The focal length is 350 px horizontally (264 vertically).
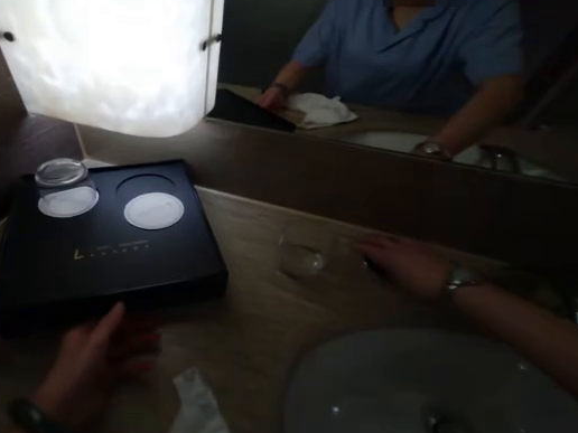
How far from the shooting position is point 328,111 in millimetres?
934

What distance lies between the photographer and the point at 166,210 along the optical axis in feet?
1.631

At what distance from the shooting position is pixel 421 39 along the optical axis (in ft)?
2.664

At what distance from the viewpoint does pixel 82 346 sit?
354 mm

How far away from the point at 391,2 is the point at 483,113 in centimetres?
35.0

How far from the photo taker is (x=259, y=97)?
2.755 feet

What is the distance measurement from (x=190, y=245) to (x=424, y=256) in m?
0.276

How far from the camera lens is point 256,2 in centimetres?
122.0

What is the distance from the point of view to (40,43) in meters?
0.311

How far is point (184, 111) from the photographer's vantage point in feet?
1.386

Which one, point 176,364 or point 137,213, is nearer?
point 176,364

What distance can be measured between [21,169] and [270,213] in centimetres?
42.2

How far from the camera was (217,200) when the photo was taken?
630mm

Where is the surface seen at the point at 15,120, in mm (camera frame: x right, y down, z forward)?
(-387, -171, 415)

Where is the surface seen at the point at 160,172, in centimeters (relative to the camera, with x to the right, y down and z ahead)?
(-20.7, -8.8, 55.5)

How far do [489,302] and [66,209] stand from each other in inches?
19.99

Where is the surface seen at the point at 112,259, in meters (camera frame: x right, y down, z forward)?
(-0.215, 0.075, 0.434)

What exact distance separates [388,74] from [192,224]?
30.09 inches

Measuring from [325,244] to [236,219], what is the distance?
0.144 m
